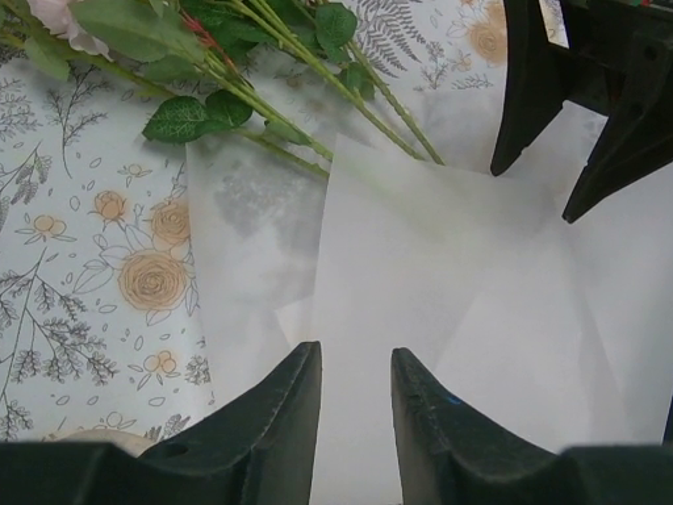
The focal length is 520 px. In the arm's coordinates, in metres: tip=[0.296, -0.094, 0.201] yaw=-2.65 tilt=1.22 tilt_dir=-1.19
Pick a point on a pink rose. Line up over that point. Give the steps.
Pink rose: pixel (46, 9)
Going straight down, the gripper lands at: (264, 414)
Gap right in the image ≈ -0.145 m
Gap up in the image ≈ 0.209 m
Image right, in the arm's axes = (cos(yaw), sin(yaw)) = (cos(-2.65), sin(-2.65)) = (-0.882, -0.472)
Image up, in the arm's axes = (-sin(yaw), cos(yaw)) = (0.472, -0.882)
Move = gap right × image right + gap up × image up = -0.145 × (-0.882, -0.472) + 0.209 × (0.472, -0.882) = (0.227, -0.116) m
Goal = tip + move = (0.296, -0.094) + (0.227, -0.116) = (0.523, -0.210) m
Length of the move = √(0.227² + (-0.116)²) = 0.255 m
Lined up before the move (within 0.02 m)? 0.255 ≥ 0.02, so no
